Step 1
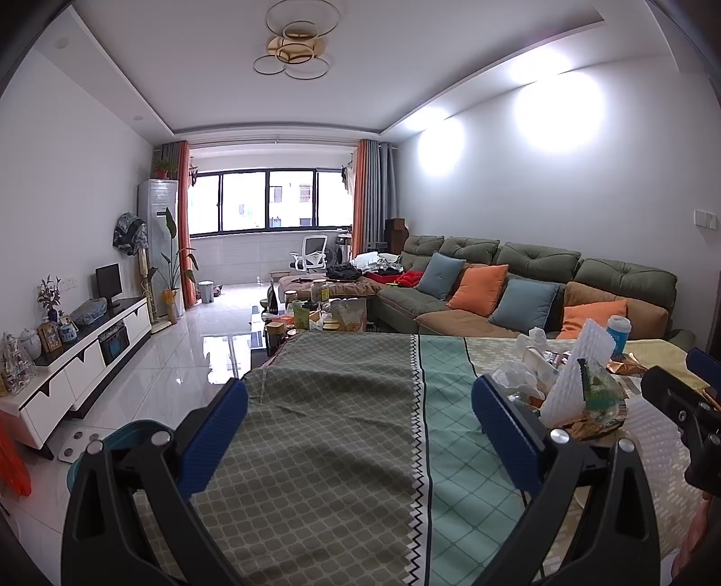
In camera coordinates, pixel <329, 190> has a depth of 4.86 m.
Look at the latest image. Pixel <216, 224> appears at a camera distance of 4.31 m.
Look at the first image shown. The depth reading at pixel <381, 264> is 3.01 m.
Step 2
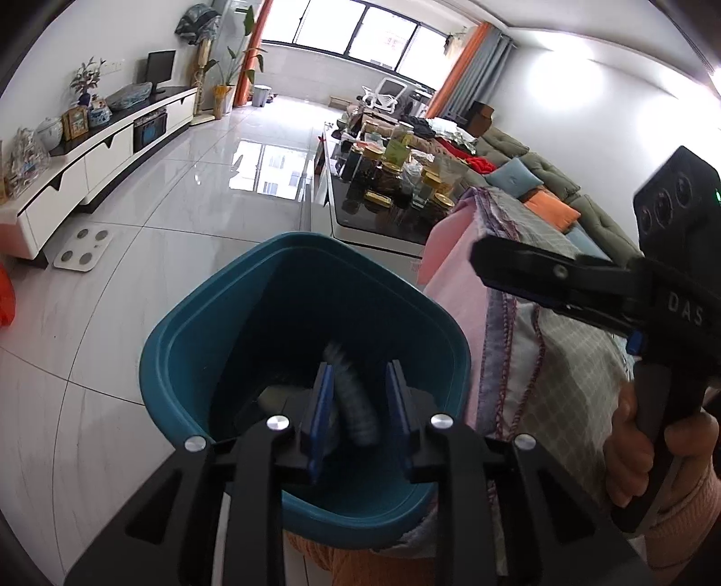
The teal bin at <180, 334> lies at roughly 0.15 m from the camera.
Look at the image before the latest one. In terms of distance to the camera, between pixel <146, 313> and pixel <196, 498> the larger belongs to pixel <146, 313>.
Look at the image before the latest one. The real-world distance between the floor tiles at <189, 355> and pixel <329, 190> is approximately 3.94 m.
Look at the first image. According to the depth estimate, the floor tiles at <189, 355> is 1.92 m from the camera.
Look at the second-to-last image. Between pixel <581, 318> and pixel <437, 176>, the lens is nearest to pixel <581, 318>.
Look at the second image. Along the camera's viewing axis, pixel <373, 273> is 0.24 m out.
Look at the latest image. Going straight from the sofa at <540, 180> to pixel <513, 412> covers 2.27 m.
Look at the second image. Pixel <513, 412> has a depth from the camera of 0.12 m.
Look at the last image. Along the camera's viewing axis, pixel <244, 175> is 1.52 m out.
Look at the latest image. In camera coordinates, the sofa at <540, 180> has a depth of 1.68 m.
